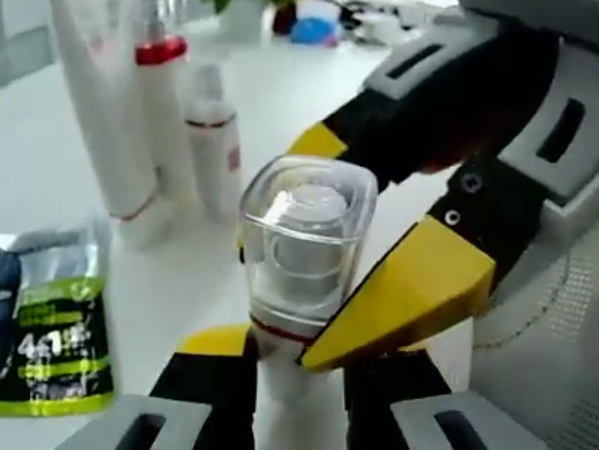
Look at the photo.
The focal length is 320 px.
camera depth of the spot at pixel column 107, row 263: 19.6 cm.
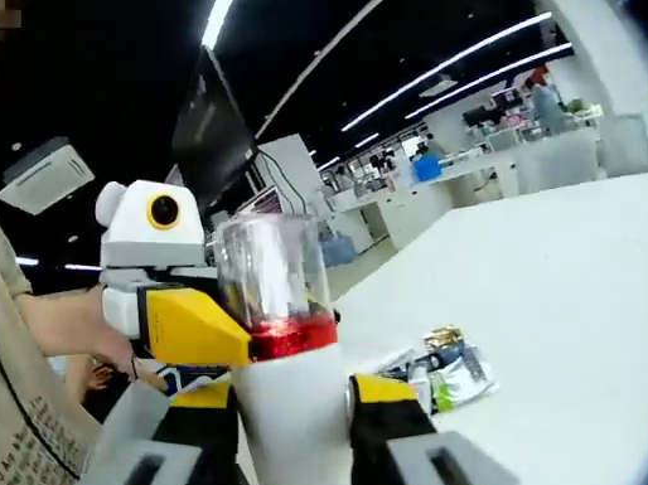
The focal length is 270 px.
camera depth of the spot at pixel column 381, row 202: 315.5 cm.
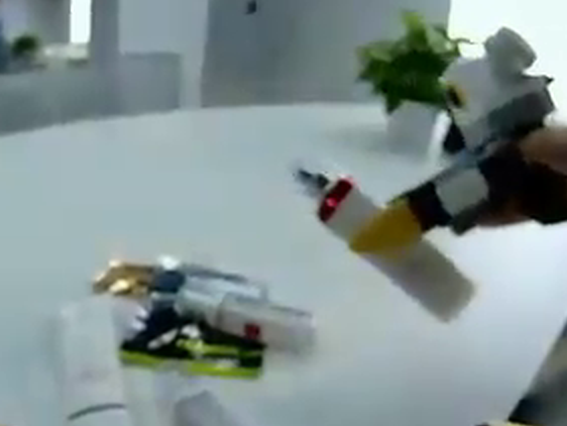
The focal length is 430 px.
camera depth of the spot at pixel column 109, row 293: 39.1 cm.
